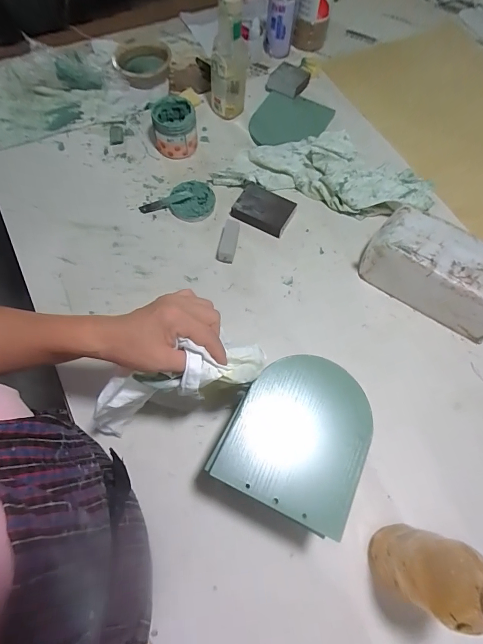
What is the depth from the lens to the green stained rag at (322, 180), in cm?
67.3
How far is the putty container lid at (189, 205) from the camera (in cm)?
65.2
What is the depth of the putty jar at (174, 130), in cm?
68.4
